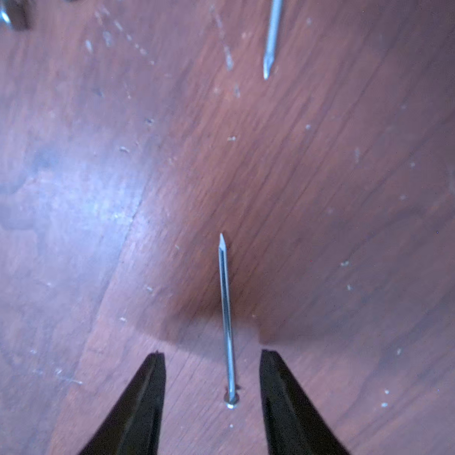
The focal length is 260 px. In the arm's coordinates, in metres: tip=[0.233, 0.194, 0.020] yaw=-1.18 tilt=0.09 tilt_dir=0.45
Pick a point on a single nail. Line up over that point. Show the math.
Single nail: at (227, 315)
Spot straight below the gripper: (216, 344)
Gap right in the image ≈ 0.004 m
Gap up in the image ≈ 0.016 m
Image right, in the arm's axes = (cos(yaw), sin(yaw)) = (cos(-1.18), sin(-1.18)) = (0.381, -0.925)
Image up, in the arm's axes = (-sin(yaw), cos(yaw)) = (0.925, 0.381)
Move = gap right × image right + gap up × image up = 0.004 × (0.381, -0.925) + 0.016 × (0.925, 0.381) = (0.016, 0.002) m
Target = tip + move = (0.233, 0.194) + (0.016, 0.002) = (0.249, 0.196) m
Length of the move = √(0.016² + 0.002²) = 0.016 m
Lined up already (within 0.02 m)? 0.016 < 0.02, so yes
